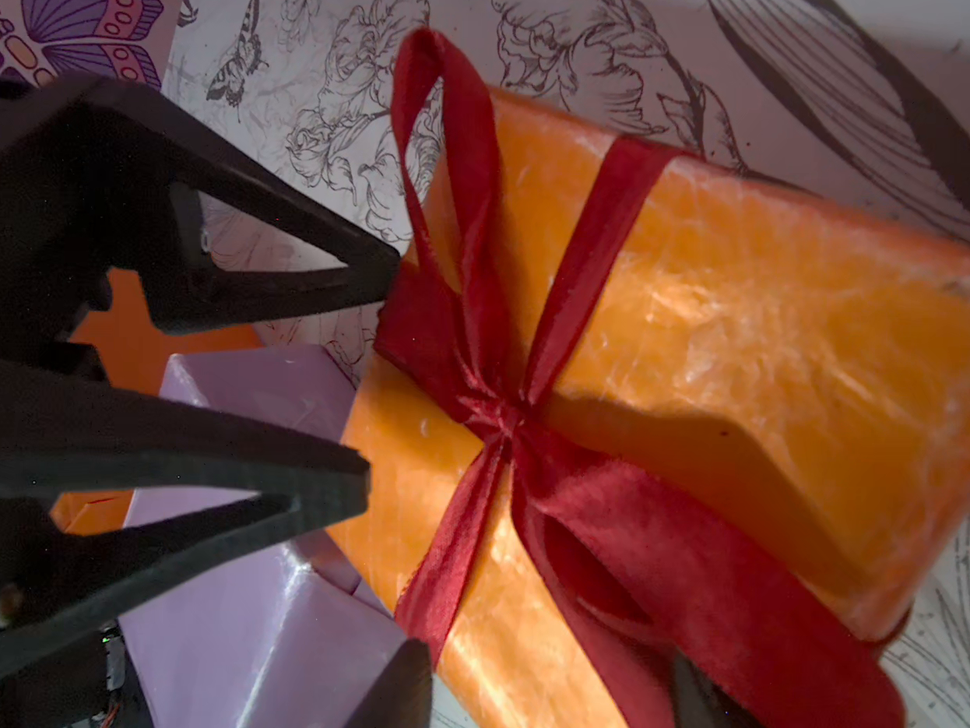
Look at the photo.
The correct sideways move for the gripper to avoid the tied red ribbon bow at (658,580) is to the left.
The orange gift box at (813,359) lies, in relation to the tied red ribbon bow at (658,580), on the right side of it in the image.
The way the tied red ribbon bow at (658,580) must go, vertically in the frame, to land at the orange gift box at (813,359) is up.
